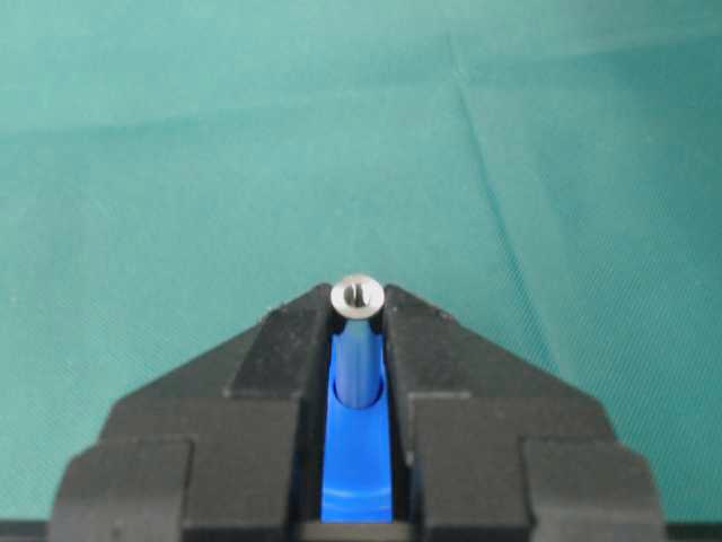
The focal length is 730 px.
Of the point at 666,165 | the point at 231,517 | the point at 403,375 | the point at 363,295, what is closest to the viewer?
the point at 231,517

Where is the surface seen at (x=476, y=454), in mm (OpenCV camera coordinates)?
(14, 20, 83)

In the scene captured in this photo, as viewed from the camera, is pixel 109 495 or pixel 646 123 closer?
pixel 109 495

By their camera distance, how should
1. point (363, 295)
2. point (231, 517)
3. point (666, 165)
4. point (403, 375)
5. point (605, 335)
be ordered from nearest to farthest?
point (231, 517) < point (403, 375) < point (363, 295) < point (605, 335) < point (666, 165)

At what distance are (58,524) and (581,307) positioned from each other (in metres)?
0.218

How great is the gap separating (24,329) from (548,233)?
0.194 metres

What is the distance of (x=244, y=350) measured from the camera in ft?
0.368

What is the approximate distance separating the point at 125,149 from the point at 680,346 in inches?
8.80

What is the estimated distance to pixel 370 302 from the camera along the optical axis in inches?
5.57

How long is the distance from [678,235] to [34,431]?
9.41 inches

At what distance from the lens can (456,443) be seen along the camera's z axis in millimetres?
86

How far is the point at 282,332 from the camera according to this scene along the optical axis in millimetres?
121

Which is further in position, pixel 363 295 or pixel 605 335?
pixel 605 335

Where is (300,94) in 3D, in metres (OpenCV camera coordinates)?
(-0.024, -0.080, 0.312)

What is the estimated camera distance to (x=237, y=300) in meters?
0.263

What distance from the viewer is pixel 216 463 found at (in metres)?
0.081

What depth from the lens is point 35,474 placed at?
0.760ft

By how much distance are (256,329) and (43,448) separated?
0.149 m

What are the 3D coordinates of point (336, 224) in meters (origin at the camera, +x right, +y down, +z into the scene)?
(-0.008, -0.022, 0.279)

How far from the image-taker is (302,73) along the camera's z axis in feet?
1.043

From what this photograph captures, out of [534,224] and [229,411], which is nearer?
[229,411]

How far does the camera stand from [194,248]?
10.78 inches

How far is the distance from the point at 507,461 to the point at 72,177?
0.252 m
